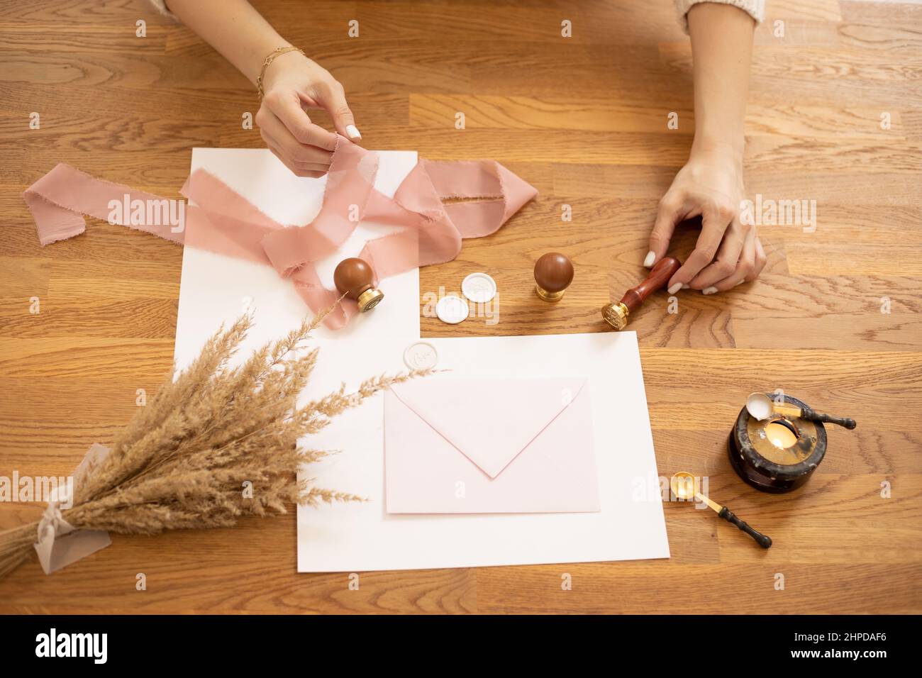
- estimated 3D distance, the pink silk ribbon at 296,247 to the gold wax melting spoon at 769,407: 0.43 m
- camera depth of the pink envelope: 0.77 m
- farthest of the gold wax melting spoon at 769,407 and the spot at 367,108: the spot at 367,108
- depth of the wax seal stamp at 640,292: 0.83 m
